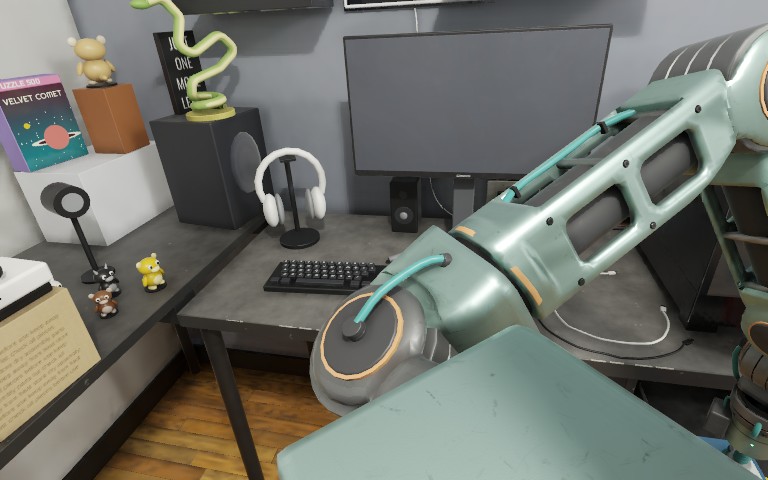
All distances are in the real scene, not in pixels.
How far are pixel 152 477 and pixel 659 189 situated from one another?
163.0 centimetres

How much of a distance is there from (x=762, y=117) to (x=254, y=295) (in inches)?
34.71

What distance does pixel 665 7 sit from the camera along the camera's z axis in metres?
0.923

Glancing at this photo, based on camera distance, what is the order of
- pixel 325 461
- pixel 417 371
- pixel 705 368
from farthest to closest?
pixel 705 368 → pixel 417 371 → pixel 325 461

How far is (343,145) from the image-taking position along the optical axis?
123.3 centimetres

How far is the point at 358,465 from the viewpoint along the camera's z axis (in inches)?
6.33

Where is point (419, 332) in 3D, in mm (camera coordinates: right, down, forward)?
(23, 59, 273)

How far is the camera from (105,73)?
1109 mm

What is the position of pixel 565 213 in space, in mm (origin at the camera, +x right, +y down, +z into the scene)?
(125, -18, 293)

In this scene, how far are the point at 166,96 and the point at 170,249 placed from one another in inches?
20.18

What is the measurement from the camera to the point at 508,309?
277 mm

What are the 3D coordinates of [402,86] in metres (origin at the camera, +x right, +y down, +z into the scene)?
(0.039, -0.327, 0.905)

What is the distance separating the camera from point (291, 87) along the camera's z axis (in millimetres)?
1186

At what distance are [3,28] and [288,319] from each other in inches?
40.78

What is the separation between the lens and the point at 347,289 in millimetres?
926

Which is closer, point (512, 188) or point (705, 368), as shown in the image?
point (512, 188)

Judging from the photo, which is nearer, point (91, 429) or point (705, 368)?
point (705, 368)

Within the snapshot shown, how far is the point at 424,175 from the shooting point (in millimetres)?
989

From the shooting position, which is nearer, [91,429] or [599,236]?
[599,236]

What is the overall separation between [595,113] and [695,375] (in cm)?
50.7

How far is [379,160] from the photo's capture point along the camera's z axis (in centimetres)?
99.5

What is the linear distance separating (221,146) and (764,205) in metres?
1.039

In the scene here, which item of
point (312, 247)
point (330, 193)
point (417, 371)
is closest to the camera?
point (417, 371)
